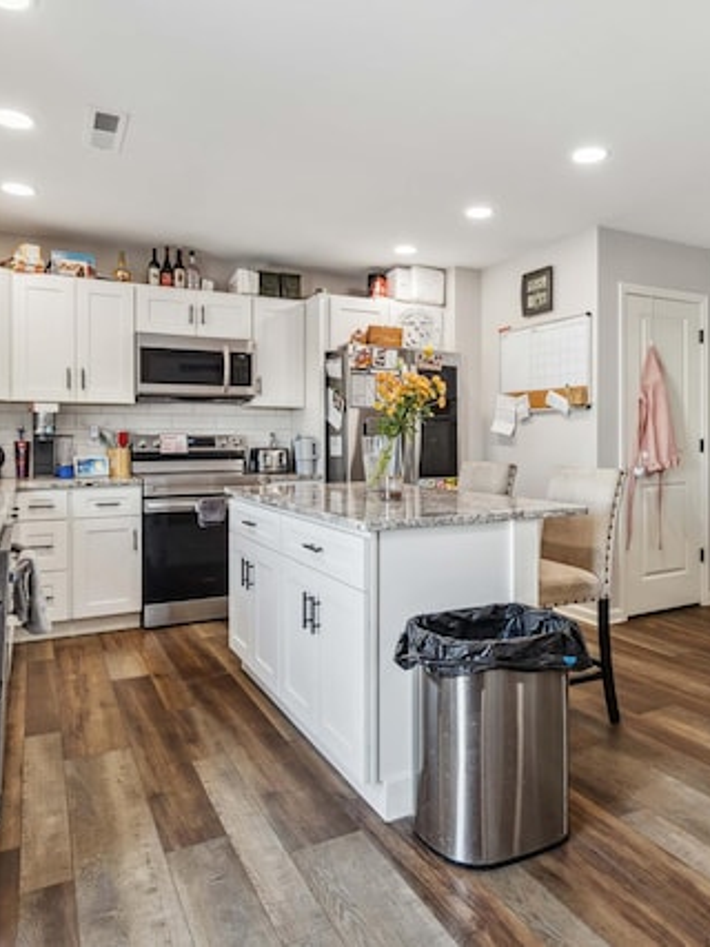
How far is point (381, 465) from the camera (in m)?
2.91
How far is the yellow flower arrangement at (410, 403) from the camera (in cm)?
275.6
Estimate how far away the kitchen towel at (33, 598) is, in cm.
253.1
